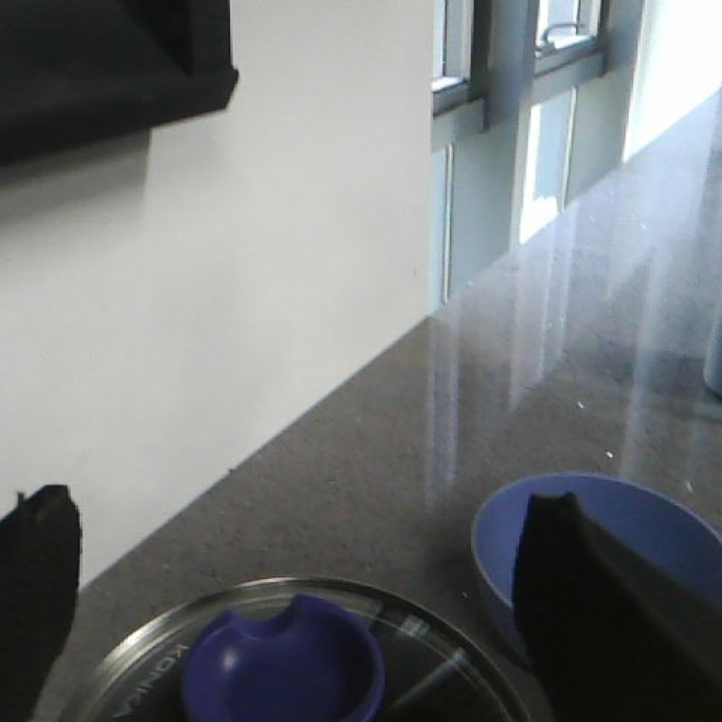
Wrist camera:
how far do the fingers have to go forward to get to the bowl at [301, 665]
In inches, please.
3.4 in

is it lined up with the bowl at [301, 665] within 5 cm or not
no

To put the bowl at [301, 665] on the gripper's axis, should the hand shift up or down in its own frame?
down

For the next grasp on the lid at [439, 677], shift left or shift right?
right

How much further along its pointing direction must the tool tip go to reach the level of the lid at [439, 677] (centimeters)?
13.2 cm

